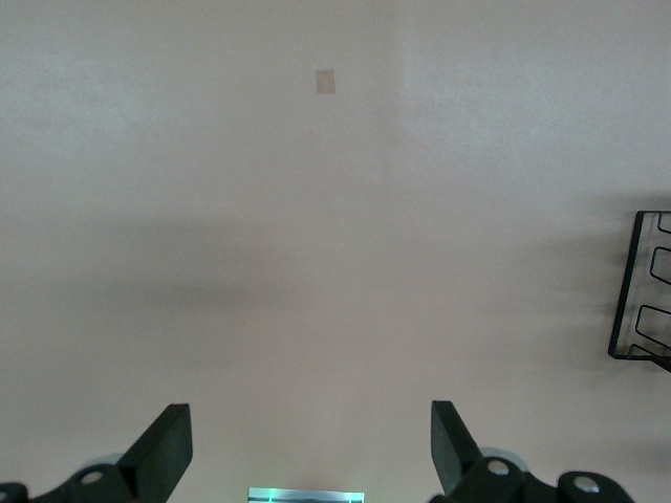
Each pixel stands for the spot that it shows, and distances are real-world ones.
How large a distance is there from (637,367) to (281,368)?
553 millimetres

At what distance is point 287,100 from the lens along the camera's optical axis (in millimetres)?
532

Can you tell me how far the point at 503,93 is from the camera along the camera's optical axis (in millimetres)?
531

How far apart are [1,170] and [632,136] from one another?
2.822 ft

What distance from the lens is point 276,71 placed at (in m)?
0.524

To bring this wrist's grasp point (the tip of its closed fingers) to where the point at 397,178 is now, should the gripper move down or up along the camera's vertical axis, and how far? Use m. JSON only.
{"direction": "up", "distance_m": 0.168}

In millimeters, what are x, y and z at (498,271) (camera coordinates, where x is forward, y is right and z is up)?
(589, 232, -23)

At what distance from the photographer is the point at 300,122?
53.8 centimetres

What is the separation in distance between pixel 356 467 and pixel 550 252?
0.457 metres

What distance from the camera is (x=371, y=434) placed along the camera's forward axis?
0.650 m

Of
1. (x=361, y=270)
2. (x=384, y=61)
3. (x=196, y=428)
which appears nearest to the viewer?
(x=384, y=61)

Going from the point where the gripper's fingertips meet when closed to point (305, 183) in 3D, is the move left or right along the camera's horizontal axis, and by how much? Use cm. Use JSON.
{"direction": "left", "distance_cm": 3.5}

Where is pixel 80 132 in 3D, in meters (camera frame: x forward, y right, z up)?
(0.540, -0.347, 0.166)

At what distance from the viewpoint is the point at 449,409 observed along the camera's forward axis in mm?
140

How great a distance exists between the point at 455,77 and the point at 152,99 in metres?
0.398

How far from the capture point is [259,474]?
668 mm

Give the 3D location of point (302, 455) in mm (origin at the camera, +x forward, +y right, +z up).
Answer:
(659, -59, -325)

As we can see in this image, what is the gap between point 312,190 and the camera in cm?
56.0

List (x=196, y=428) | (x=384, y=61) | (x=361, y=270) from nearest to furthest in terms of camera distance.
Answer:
1. (x=384, y=61)
2. (x=361, y=270)
3. (x=196, y=428)

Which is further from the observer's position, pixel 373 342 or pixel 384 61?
pixel 373 342

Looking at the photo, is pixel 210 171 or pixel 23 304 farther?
pixel 23 304

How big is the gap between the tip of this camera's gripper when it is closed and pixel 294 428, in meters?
0.531

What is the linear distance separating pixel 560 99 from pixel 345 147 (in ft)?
0.955

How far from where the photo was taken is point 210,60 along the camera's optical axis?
520 millimetres

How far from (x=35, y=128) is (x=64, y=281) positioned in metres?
0.214

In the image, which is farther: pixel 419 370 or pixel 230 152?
pixel 419 370

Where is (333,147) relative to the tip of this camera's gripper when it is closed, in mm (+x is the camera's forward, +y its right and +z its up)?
(382, 4, 209)
